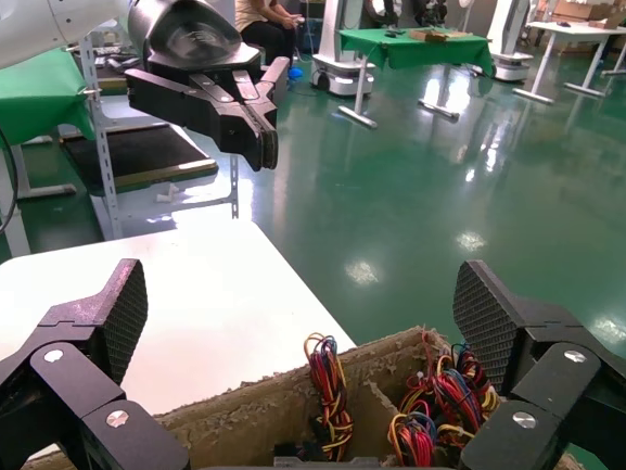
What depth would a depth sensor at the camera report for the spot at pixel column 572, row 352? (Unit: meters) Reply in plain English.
In camera coordinates, the spot at pixel column 572, row 352 has a depth of 0.10 m.
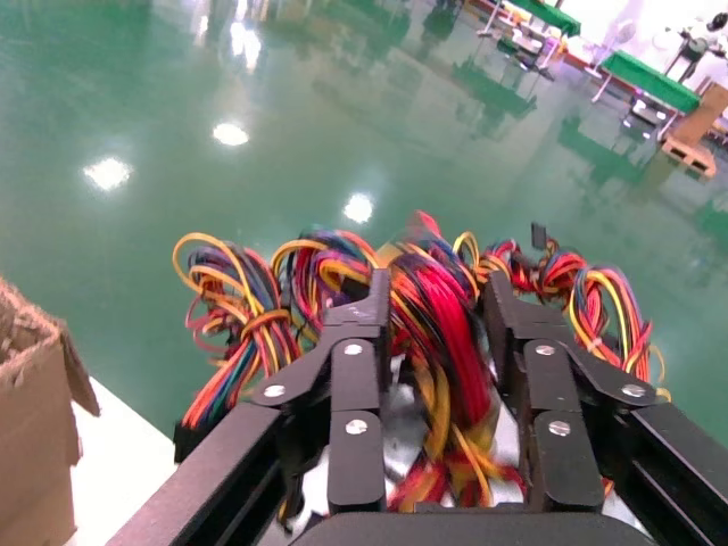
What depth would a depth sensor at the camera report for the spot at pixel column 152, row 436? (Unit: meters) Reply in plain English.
In camera coordinates, the spot at pixel column 152, row 436 has a depth of 0.57 m.
